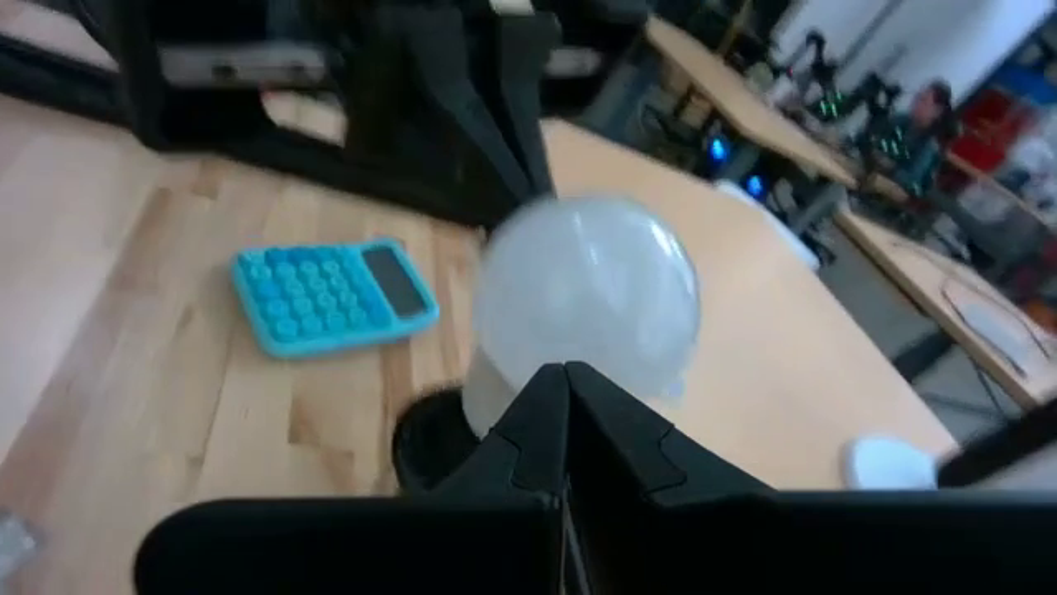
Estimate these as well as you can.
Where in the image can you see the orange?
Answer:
I can't answer that: there isn't an orange in the photo.
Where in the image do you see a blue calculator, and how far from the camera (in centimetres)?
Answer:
[332, 295], 46 centimetres
